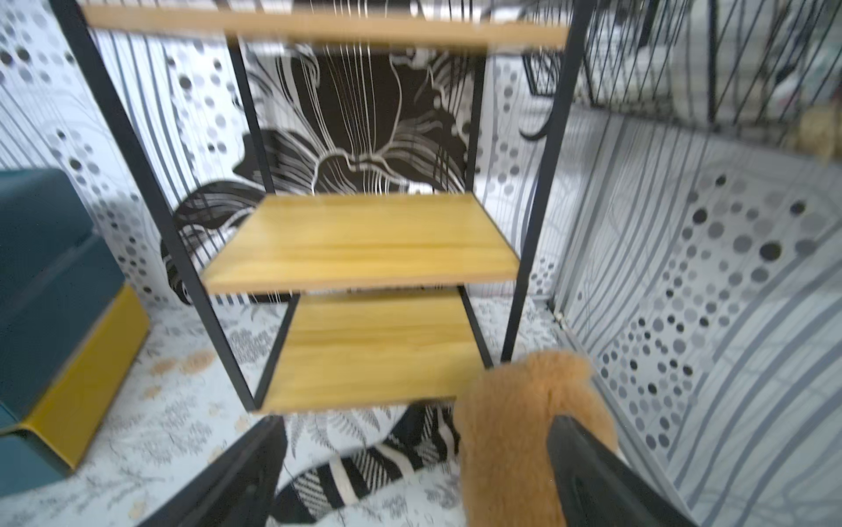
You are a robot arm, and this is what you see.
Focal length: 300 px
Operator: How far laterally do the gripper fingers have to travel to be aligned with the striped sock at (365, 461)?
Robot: For the striped sock at (365, 461): 5.2 cm left.
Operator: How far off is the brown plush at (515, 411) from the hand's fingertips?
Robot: Close to 16.0 cm.
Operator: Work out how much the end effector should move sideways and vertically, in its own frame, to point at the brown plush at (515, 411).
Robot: It's 7.5 cm right and 10.7 cm down in the gripper's frame.
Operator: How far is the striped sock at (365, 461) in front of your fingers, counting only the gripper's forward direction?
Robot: About 11.4 cm along the axis.
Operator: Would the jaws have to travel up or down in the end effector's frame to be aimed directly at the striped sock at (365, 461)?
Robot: It's down.
